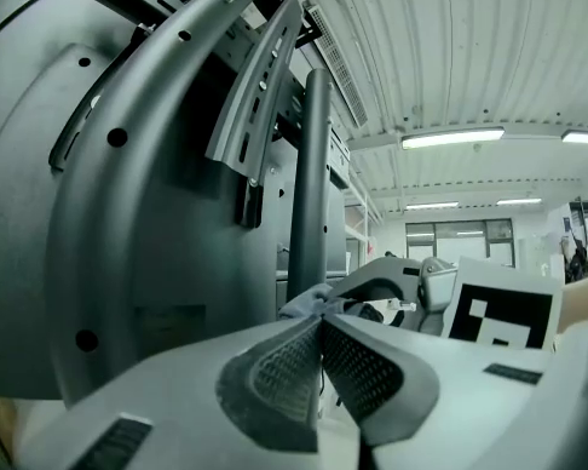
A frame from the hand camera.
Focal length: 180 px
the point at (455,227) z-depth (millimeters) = 3750
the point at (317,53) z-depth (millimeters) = 976
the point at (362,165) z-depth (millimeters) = 2726
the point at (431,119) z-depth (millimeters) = 1539
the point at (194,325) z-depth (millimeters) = 171
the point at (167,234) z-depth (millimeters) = 162
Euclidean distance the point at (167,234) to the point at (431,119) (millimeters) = 2566
